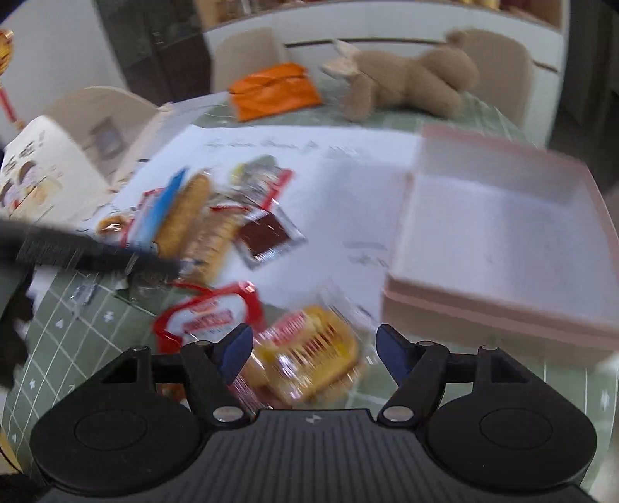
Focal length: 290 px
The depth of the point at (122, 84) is 1325mm.
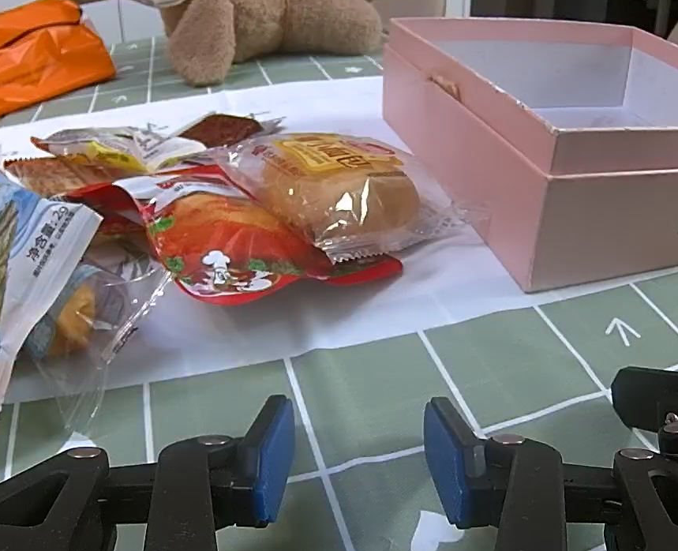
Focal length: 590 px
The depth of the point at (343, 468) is 147mm.
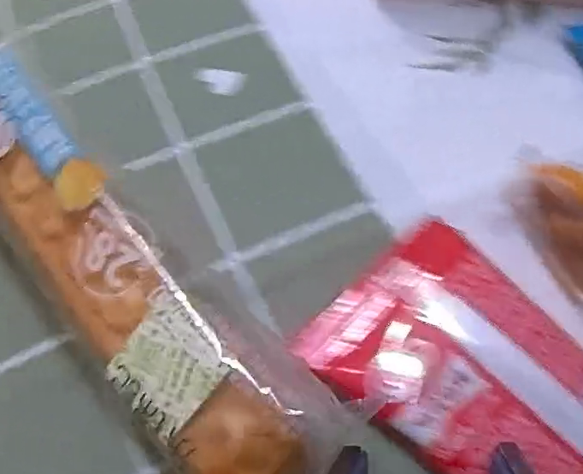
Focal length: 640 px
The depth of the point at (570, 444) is 150mm.
